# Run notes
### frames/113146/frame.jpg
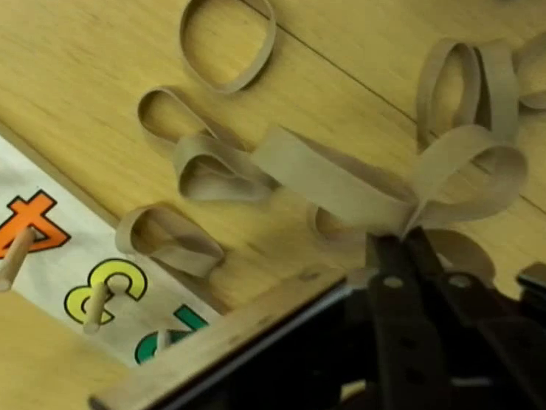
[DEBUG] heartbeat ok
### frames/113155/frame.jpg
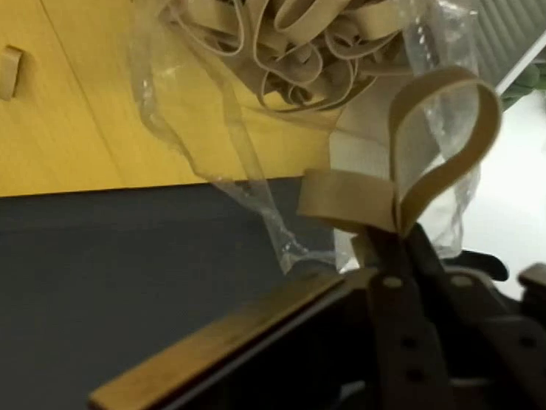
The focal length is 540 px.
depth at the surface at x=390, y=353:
9cm.
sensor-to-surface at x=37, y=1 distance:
40cm.
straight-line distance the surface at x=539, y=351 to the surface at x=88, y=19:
41cm.
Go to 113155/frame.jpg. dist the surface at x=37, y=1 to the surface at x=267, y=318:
38cm.
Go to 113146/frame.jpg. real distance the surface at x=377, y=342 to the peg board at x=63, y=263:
19cm.
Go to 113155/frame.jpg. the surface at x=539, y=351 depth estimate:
9cm.
